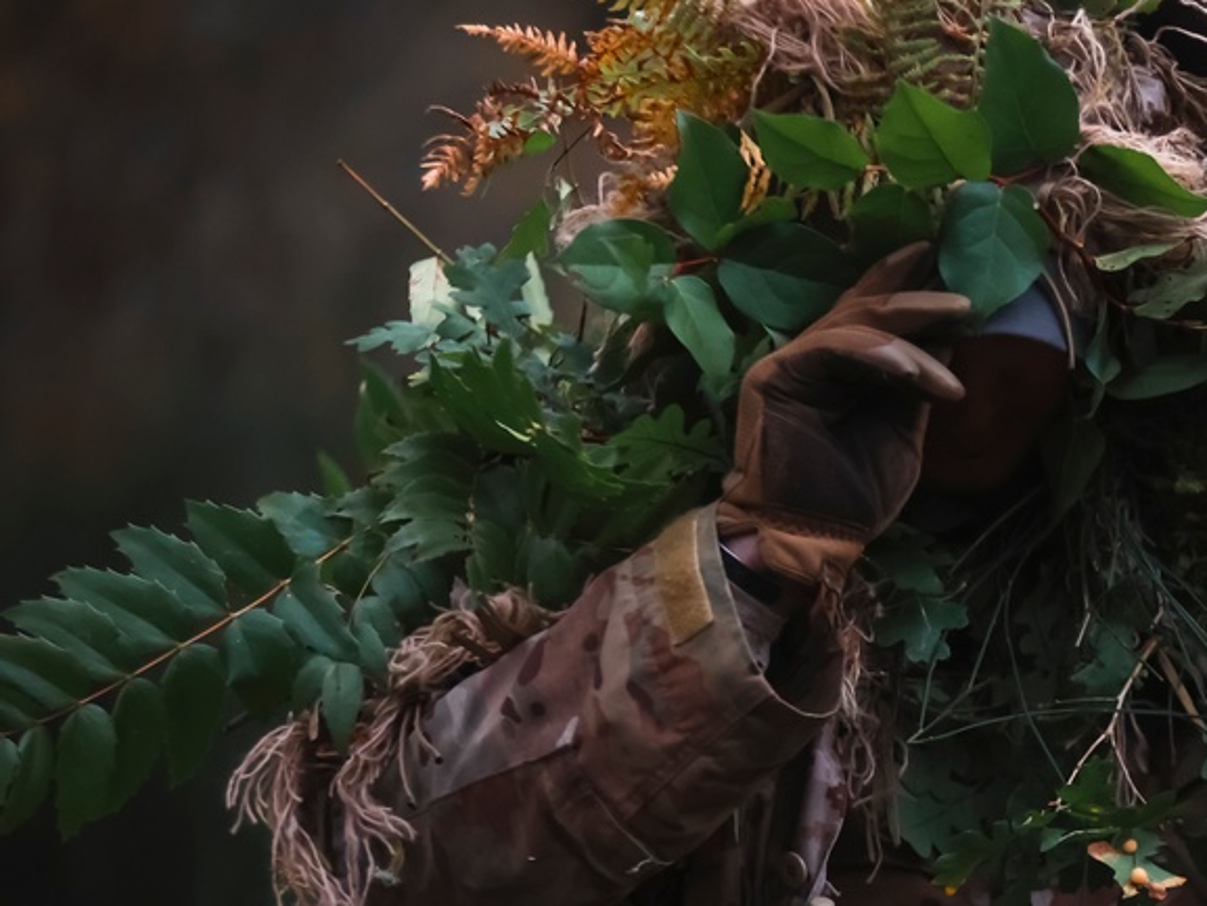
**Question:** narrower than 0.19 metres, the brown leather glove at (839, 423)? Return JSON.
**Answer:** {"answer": true}

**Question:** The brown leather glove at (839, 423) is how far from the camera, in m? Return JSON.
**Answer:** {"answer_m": 1.67}

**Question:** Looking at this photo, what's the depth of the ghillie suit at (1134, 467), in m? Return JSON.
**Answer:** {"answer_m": 1.82}

